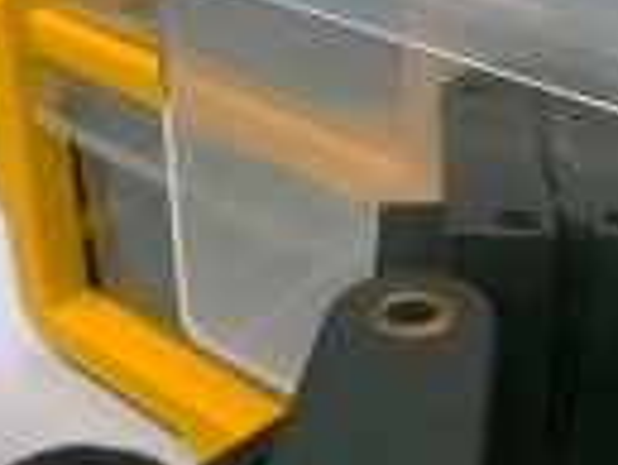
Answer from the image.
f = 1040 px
1. Depth estimate for the spot at (385, 299), please.
A: 28 mm
B: 78 mm
C: 47 mm
B
2. depth from camera for the spot at (126, 438)
A: 171 mm
B: 316 mm
B
3. From where this photo was taken, how far away is the spot at (500, 35)?
A: 97 mm
B: 180 mm
A
4. Is the spot at (577, 371) nearer to the point the photo was taken from than the spot at (150, 179)?
A: Yes
B: No
A
5. What's farther from the viewpoint: the spot at (150, 189) or the spot at (462, 261)?
A: the spot at (150, 189)
B: the spot at (462, 261)
A
6. distance from the spot at (577, 371) to the spot at (126, 438)?
A: 1172 mm
B: 246 mm
C: 537 mm
B
7. What's the as-the-crow-flies distance from the spot at (462, 261) to the spot at (150, 189)?
A: 108 mm
B: 56 mm
C: 210 mm
C
